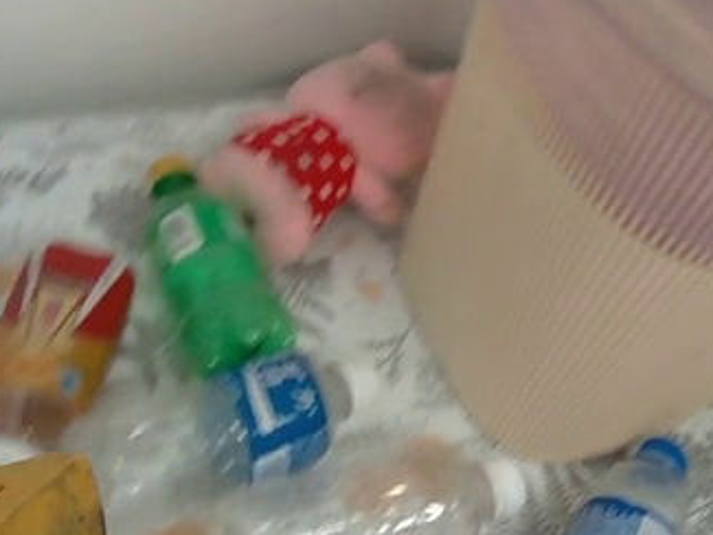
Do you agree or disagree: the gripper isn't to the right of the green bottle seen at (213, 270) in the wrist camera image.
disagree
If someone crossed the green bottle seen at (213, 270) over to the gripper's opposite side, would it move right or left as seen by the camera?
right
